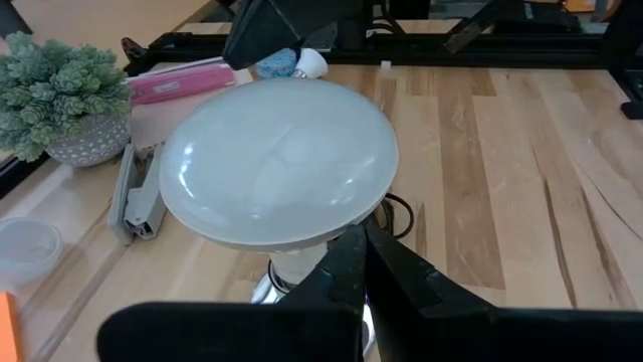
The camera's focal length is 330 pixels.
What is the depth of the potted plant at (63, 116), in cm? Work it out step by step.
Physical size ≈ 12.5 cm
Endpoints: (61, 160), (67, 45)
Apparent size = sqrt((67 - 61)^2 + (160 - 45)^2) = 115 px
Depth = focal length * physical size / apparent size = 330 * 12.5 / 115 = 35.9 cm
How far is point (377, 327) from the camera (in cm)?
8.5
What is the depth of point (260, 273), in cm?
27.9
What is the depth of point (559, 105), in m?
0.404
